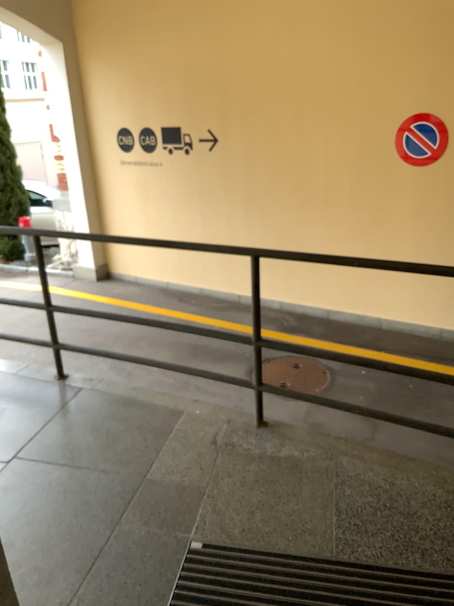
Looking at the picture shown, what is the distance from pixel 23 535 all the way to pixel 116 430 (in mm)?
703

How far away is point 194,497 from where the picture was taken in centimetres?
213

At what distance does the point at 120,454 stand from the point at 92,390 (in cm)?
69

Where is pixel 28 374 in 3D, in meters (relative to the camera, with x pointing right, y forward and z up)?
(-1.26, 3.24, -0.49)

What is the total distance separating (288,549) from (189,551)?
365 mm

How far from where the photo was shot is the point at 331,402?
2.21m

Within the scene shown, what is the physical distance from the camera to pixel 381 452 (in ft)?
7.78

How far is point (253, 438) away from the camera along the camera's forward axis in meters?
2.50

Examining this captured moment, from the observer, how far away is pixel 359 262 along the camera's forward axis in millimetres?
2230

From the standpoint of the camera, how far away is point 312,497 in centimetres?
211

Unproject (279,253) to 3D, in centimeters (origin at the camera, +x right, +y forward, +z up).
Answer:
(23, 222, 19)

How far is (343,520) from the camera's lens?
1978 mm

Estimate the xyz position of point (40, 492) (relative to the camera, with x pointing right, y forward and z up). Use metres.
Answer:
(-0.80, 2.19, -0.85)

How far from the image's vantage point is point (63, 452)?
2449mm

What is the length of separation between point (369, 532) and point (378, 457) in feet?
1.52

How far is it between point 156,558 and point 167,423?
0.84m

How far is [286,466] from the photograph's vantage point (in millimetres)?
2295
